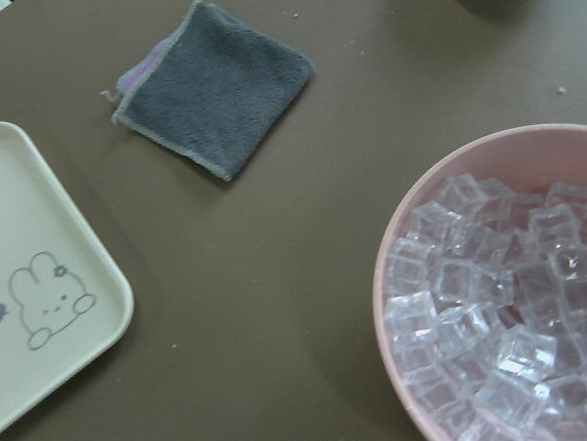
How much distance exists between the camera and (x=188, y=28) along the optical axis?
0.402 metres

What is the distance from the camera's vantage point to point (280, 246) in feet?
1.163

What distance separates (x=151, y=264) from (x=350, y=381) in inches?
6.72

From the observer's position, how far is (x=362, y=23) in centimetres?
39.6

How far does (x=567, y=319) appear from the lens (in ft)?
0.933

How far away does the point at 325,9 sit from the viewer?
0.403 meters

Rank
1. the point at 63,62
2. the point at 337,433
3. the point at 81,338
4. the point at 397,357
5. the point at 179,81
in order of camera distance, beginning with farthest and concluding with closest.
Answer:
the point at 63,62 > the point at 179,81 > the point at 81,338 > the point at 337,433 > the point at 397,357

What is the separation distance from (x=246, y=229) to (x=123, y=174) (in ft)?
0.373

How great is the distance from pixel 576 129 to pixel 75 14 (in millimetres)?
417

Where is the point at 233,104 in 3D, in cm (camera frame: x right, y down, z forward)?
(-4.9, -9.4, 37.8)

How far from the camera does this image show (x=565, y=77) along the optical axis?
1.198ft

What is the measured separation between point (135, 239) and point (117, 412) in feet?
0.411

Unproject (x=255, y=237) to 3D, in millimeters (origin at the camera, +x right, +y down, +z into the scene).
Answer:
(-29, 13, 358)

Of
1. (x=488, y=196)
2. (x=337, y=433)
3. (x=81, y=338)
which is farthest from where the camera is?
(x=81, y=338)

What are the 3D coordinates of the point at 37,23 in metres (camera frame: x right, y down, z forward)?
(-0.235, -0.180, 0.428)

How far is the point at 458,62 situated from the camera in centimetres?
37.8

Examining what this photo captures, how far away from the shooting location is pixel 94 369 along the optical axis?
34.5 cm

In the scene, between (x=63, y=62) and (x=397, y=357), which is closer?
(x=397, y=357)

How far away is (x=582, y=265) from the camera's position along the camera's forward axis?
287 mm

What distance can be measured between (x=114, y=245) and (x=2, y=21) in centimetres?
25.0

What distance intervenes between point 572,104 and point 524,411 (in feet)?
0.779

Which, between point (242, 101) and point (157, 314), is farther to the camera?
point (242, 101)

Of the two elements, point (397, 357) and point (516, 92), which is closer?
point (397, 357)
